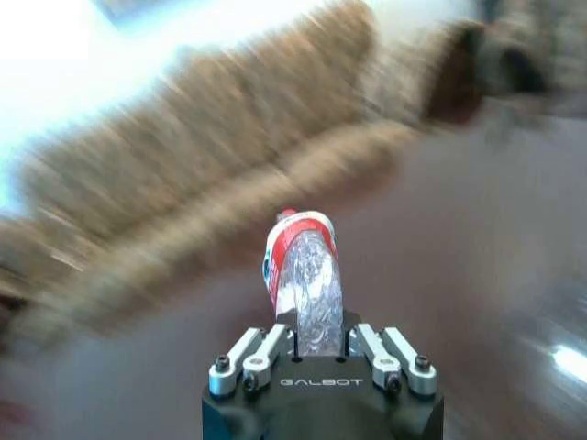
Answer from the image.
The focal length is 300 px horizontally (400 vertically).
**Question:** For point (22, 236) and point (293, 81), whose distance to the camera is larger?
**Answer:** Point (293, 81)

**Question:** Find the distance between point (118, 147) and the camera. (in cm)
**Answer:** 133 cm

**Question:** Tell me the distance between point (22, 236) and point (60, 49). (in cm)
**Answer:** 77 cm

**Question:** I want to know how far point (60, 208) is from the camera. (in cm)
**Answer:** 129 cm

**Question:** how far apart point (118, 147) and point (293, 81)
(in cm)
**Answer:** 83 cm

